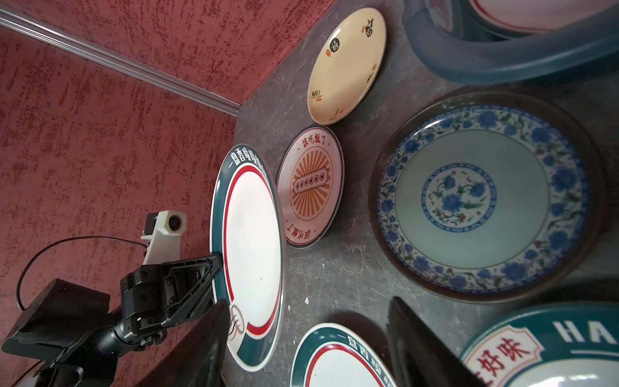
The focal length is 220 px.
Q: Splitting the photo down the middle, which half would be safe to throw away if the small blue floral plate near 488,196 is needed, left or right?
A: Left.
Q: To drag the small blue floral plate near 488,196 toward the middle of the image, which side of it do you hold, left or right?
A: Left.
